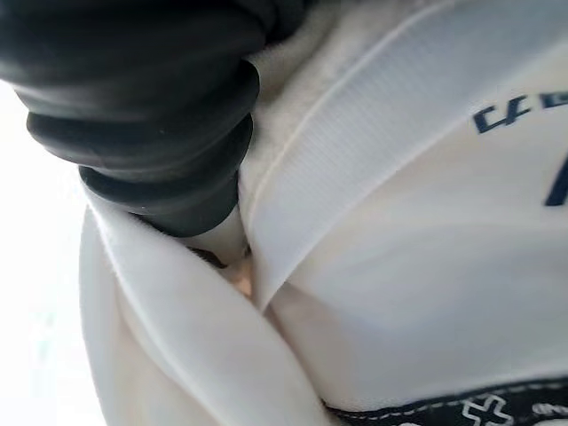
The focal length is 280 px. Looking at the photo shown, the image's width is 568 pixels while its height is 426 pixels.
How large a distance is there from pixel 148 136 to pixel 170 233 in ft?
0.086

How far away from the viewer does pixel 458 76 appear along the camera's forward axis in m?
0.066

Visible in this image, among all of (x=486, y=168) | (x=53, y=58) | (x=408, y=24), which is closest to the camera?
(x=53, y=58)

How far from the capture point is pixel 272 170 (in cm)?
7.4

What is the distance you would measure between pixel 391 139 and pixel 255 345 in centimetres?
7.0

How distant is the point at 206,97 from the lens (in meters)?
0.058

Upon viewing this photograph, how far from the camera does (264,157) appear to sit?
0.074 m

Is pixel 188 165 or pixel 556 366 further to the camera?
pixel 556 366

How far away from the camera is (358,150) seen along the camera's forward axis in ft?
0.239

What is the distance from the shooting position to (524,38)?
0.061m

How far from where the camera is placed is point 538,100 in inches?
3.03

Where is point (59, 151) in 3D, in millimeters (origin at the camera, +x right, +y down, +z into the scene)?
(-47, -17, 61)

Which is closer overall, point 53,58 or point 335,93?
point 53,58

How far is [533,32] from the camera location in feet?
0.200

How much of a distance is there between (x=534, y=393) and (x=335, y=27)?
0.501ft

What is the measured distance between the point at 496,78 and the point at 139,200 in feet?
0.296

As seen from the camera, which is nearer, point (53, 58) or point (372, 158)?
point (53, 58)

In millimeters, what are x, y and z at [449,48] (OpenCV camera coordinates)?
(41, -41, 64)

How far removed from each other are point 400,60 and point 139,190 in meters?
0.069

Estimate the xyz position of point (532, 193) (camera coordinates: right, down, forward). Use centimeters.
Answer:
(9.0, -1.1, 9.6)

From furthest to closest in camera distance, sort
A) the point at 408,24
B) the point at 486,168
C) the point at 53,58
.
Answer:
1. the point at 486,168
2. the point at 408,24
3. the point at 53,58

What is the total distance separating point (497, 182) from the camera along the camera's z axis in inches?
3.71

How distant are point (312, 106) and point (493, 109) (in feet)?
0.180
